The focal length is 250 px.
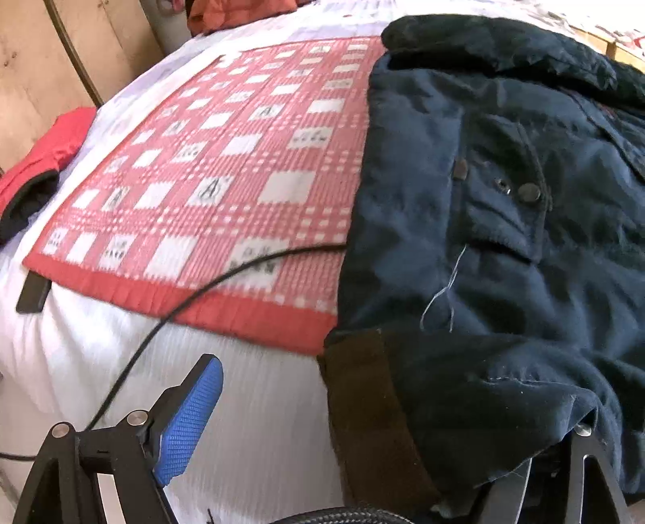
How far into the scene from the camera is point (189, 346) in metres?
0.131

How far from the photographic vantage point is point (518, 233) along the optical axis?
118mm

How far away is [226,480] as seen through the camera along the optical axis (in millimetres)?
91

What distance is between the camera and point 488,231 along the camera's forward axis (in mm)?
119

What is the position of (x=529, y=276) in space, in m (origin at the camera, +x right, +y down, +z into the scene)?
(0.109, 0.006, 0.104)

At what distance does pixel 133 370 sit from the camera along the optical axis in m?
0.126

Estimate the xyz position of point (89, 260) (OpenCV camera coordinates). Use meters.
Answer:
(-0.209, -0.004, 0.177)

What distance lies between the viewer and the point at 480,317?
10.6 centimetres

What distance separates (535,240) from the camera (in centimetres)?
11.5

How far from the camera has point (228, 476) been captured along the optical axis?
92 millimetres

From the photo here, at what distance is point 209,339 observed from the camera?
0.432 feet
